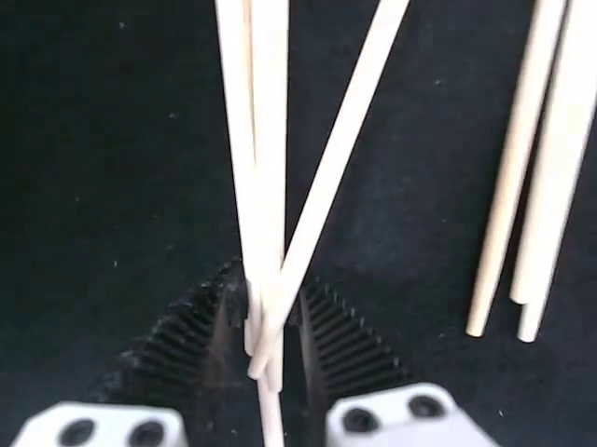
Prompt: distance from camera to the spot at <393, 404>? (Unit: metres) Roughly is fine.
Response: I'd estimate 0.08 metres.

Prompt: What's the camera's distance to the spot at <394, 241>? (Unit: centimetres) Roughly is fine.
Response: 13 centimetres from the camera.

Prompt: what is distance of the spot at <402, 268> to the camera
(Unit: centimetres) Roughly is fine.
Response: About 13 centimetres from the camera.

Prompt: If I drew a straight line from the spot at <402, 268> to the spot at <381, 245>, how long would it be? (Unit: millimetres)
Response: Straight line: 11 millimetres.

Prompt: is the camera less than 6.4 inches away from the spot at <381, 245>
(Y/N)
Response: Y.

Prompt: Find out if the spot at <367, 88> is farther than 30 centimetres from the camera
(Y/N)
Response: N.

